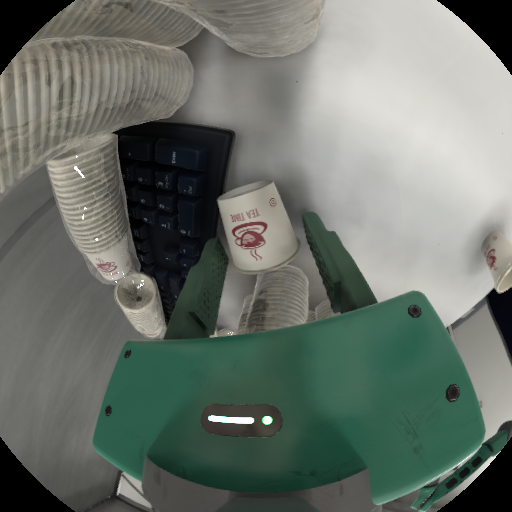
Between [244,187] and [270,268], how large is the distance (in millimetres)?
61

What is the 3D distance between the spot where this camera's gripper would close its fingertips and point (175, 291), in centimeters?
13.8

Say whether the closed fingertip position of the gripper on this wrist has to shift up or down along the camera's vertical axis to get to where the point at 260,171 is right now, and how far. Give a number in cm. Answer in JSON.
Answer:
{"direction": "up", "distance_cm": 4.0}

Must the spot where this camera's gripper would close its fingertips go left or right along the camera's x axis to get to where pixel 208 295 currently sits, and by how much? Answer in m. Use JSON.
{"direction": "left", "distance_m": 0.032}

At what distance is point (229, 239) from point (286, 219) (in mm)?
38

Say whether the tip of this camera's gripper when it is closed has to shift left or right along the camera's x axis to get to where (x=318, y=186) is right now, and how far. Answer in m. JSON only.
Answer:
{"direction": "right", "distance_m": 0.037}

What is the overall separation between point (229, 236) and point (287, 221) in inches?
1.46

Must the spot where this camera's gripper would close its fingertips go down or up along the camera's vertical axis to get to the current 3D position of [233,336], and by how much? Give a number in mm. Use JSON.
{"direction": "down", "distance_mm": 41}

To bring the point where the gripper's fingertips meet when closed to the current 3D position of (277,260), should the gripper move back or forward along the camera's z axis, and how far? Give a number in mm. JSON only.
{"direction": "back", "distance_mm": 32}

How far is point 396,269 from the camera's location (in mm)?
151

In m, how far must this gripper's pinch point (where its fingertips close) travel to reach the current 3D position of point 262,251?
0.039

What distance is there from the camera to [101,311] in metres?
0.244

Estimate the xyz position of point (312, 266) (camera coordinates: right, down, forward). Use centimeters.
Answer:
(5.3, 1.0, 17.2)

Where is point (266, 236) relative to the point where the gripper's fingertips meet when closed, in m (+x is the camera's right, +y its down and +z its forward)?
(0.001, 0.007, -0.039)

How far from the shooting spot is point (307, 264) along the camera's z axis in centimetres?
17.1

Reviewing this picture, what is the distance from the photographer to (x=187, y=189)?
0.114 metres

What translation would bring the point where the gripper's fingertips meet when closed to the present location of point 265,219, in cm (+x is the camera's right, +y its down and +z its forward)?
(0.0, -0.2, -4.2)

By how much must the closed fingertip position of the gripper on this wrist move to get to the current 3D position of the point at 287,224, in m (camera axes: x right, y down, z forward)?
(0.014, -0.002, -0.031)

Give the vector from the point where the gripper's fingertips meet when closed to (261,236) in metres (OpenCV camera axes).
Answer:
(-0.002, 0.007, -0.039)

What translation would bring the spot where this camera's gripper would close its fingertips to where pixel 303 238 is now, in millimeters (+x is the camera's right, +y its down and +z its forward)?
(34, 3, 7)
